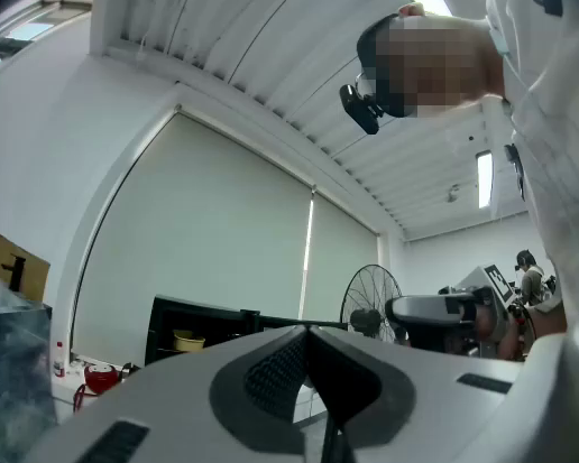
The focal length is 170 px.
Camera distance of the surface at (319, 244), in m? Tell me briefly.
The depth of the surface at (319, 244) is 2.00 m.
Distance between the surface at (297, 156) and the surface at (319, 244) please
I need it in m. Use a full sentence.
A straight line from the surface at (297, 156) to the surface at (319, 244) would be 1.07 m long.
What's the distance to the surface at (401, 131) from the camera position, in m? Use a full sentence.
The distance between the lens and the surface at (401, 131) is 1.58 m.
Need depth of the surface at (447, 175) from the camera. I need it in m. Use a full sentence.
The estimated depth of the surface at (447, 175) from the camera is 1.87 m.
Let me check the distance from the surface at (401, 131) to the surface at (447, 175). I need it in m. Use a full sentence.
The distance separating the surface at (401, 131) and the surface at (447, 175) is roughly 1.11 m.
